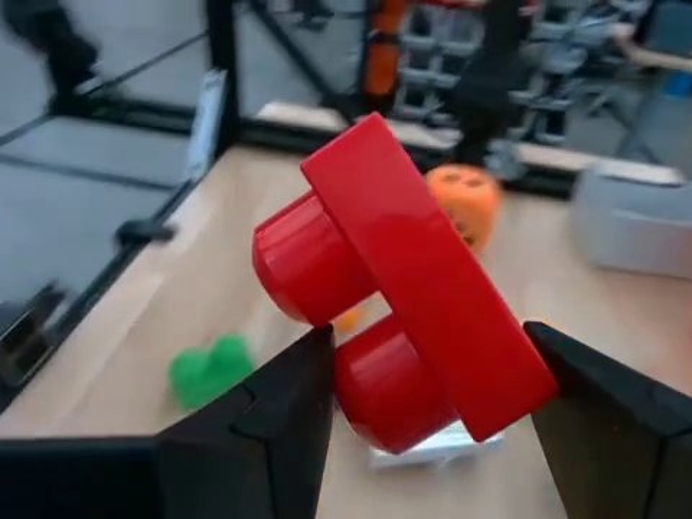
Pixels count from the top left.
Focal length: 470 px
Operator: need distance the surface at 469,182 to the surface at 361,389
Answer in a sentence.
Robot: I get 468 mm.
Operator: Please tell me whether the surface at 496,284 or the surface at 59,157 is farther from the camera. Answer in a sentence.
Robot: The surface at 59,157 is further away.
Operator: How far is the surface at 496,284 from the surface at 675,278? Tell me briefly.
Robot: ~241 mm
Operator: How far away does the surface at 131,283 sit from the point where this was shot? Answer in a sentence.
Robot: The surface at 131,283 sits about 472 mm away.
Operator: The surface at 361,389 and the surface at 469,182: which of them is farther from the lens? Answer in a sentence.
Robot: I think the surface at 469,182.
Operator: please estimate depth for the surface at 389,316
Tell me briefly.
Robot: Roughly 100 mm.
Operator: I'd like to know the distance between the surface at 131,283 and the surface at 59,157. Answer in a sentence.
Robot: That's roughly 2140 mm.
